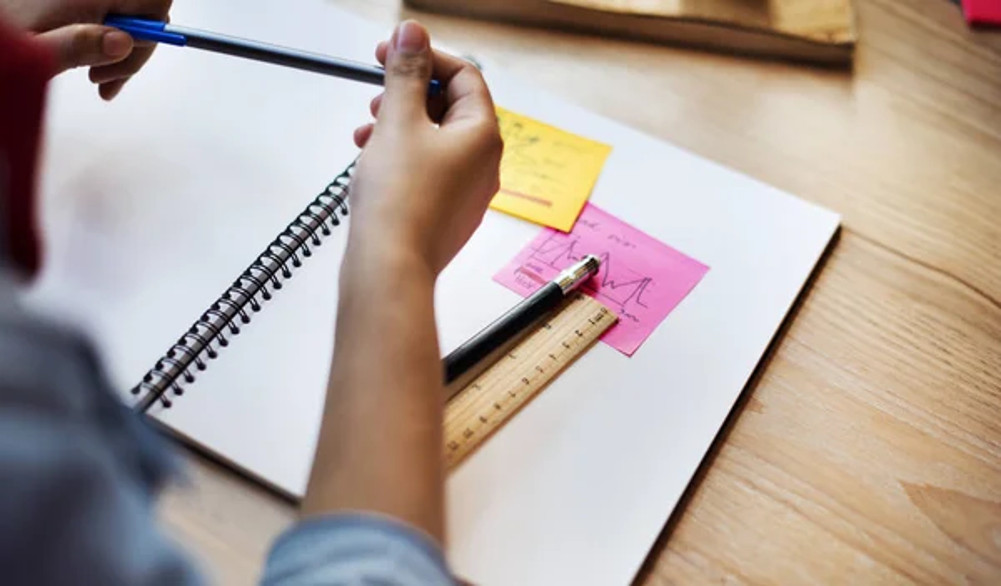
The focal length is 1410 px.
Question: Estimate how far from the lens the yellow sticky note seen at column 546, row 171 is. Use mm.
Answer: 634mm

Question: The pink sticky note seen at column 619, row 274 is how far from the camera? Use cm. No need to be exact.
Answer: 60cm

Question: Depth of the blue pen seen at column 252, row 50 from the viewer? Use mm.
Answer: 589mm

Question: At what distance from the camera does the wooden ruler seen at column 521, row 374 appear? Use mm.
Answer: 560mm

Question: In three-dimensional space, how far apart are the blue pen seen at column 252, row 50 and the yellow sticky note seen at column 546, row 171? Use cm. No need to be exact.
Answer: 14cm

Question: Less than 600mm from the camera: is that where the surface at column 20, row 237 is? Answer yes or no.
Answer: Yes

